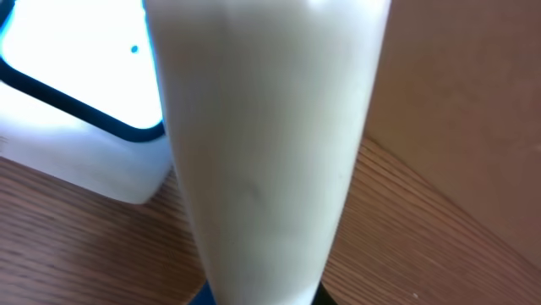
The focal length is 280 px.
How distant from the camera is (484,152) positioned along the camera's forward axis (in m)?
0.256

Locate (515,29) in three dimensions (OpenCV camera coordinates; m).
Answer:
(0.146, -0.072, 0.160)

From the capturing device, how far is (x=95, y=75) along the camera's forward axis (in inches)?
4.40

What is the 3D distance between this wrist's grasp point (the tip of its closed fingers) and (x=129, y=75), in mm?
92

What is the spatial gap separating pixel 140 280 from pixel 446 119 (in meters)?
0.269

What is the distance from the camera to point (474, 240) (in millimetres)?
346

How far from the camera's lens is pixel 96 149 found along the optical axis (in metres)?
0.118

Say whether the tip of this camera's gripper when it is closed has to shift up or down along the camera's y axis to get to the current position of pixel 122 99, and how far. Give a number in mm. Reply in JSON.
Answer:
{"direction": "up", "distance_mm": 57}

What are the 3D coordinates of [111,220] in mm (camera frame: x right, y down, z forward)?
(-94, 41, 163)

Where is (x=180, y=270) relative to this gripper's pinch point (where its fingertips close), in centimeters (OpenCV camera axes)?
(-5.6, 4.2, 8.1)

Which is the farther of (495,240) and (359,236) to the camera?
(495,240)

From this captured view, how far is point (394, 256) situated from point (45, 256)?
280 millimetres

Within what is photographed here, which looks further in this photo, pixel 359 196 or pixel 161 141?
pixel 359 196

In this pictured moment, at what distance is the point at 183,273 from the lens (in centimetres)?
17.6

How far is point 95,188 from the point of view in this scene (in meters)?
0.146

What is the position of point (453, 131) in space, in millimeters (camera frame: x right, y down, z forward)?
(170, -18, 250)

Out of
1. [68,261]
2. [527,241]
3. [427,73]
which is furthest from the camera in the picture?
[527,241]

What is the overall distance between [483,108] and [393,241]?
146 mm

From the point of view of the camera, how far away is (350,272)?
0.242 metres

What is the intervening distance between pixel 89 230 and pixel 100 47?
0.105 metres

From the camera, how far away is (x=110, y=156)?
120mm

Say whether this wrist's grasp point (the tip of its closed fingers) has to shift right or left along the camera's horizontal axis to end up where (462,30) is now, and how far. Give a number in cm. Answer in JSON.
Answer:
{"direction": "right", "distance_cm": 12.4}

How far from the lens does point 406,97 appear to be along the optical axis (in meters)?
0.238

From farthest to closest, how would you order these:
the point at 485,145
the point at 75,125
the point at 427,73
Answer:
1. the point at 485,145
2. the point at 427,73
3. the point at 75,125

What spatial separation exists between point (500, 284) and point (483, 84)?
12.21 inches

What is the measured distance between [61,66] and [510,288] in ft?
1.730

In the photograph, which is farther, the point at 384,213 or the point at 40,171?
the point at 384,213
